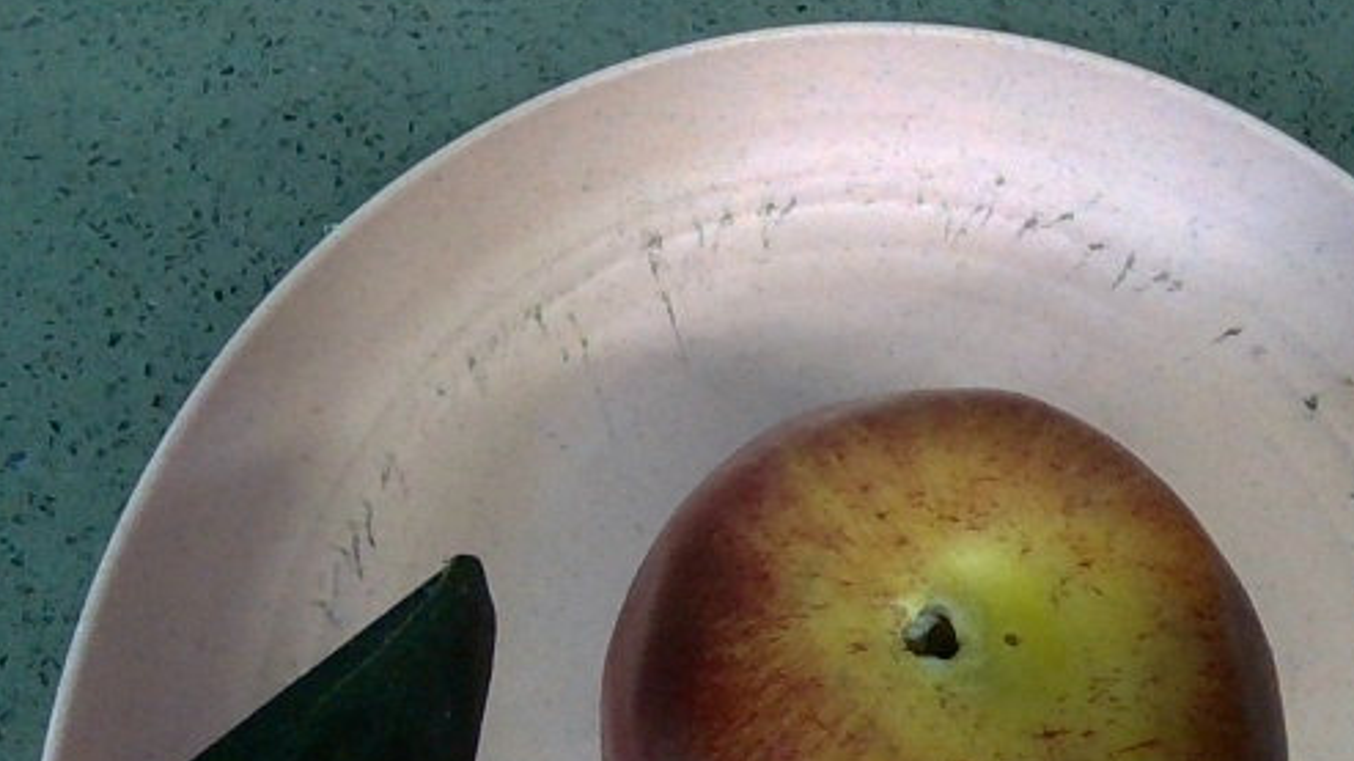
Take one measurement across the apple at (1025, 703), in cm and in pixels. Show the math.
Actual span ≈ 6.8 cm
Opposite edges: (602, 703), (1278, 703)
Span in the image = 1278 - 602 = 676 px
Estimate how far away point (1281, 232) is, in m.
0.19
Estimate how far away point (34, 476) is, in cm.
17.7
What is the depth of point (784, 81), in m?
0.19
